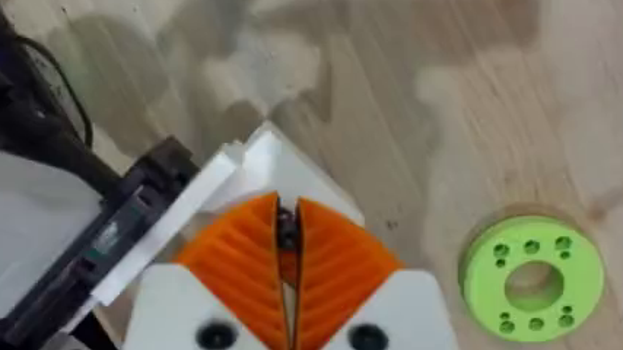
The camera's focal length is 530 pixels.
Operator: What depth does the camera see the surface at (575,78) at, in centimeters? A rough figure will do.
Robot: 34cm.
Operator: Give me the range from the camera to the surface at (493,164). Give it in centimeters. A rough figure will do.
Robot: 36cm.
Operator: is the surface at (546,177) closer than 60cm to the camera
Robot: Yes.
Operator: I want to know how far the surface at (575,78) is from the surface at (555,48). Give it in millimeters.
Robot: 23mm.
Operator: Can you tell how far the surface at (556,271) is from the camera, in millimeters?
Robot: 369mm.
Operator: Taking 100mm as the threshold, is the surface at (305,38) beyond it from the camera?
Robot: Yes.
